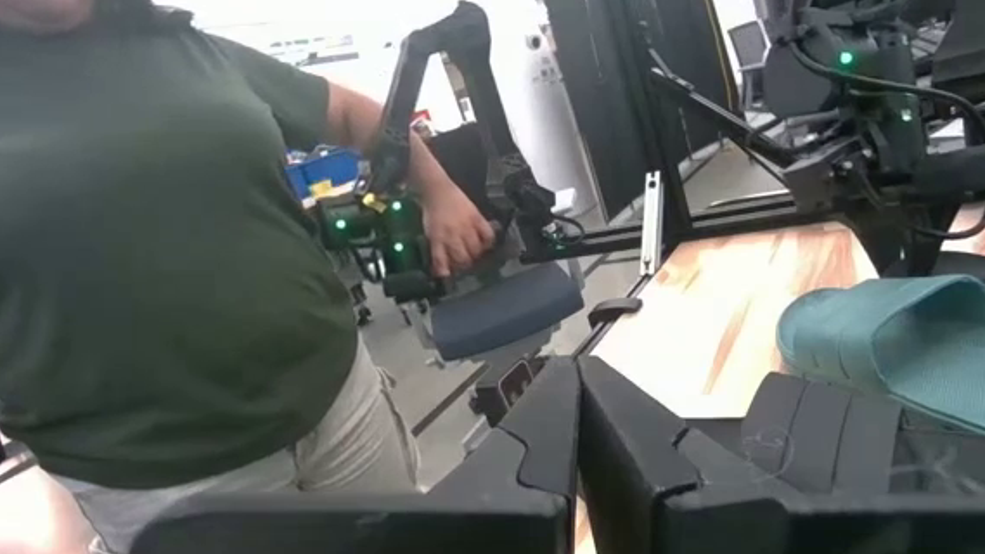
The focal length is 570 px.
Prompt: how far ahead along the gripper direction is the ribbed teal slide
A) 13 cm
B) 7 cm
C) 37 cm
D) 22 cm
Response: D)

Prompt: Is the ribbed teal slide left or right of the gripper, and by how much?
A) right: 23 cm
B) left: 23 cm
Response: A)

